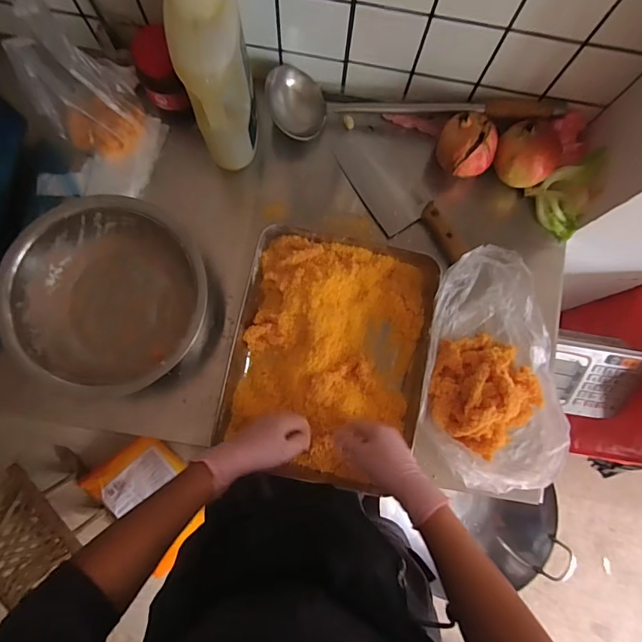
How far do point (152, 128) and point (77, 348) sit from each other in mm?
375

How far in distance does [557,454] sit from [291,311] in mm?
423

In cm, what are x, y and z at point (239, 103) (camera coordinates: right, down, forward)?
(-11.2, -29.6, 60.2)

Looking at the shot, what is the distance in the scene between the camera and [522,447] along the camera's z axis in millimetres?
652

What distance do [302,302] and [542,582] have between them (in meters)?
1.41

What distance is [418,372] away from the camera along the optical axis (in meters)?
0.63

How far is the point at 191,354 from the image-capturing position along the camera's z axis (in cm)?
70.0

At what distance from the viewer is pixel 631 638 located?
1.41 meters

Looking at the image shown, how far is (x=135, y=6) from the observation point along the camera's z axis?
2.103ft

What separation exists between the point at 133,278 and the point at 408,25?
0.54 m

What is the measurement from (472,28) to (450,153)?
15.5 centimetres

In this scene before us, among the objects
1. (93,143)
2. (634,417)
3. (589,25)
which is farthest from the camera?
(634,417)

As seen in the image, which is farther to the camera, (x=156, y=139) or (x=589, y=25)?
(x=156, y=139)

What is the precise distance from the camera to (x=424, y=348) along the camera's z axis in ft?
2.08

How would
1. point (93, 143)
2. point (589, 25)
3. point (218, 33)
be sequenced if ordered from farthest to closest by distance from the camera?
1. point (93, 143)
2. point (589, 25)
3. point (218, 33)

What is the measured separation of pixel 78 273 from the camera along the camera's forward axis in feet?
2.21

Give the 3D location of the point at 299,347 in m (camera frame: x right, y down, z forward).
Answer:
(-0.032, 0.041, 0.656)

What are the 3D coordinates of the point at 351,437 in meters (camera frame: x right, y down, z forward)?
(0.042, 0.162, 0.595)

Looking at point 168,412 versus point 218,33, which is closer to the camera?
point 218,33

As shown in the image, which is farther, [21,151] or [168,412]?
[21,151]

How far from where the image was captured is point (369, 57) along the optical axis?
654 millimetres

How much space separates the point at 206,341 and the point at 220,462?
0.949 ft

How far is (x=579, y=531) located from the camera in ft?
4.63
